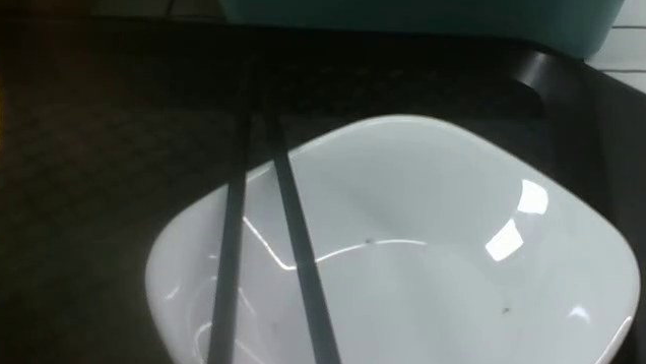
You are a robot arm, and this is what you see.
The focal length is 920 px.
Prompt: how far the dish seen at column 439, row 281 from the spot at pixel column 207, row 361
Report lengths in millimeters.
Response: 81

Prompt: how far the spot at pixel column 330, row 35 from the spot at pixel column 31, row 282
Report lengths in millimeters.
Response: 167

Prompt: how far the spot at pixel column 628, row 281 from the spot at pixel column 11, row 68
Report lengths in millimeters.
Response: 274

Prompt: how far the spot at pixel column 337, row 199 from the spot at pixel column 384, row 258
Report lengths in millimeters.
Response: 25

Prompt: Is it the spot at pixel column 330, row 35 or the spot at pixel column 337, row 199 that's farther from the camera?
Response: spot at pixel column 330, row 35

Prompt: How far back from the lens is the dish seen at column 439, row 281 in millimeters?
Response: 296

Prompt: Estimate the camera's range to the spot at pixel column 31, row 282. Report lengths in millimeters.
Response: 315

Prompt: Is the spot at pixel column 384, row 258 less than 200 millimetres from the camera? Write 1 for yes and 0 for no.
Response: 0

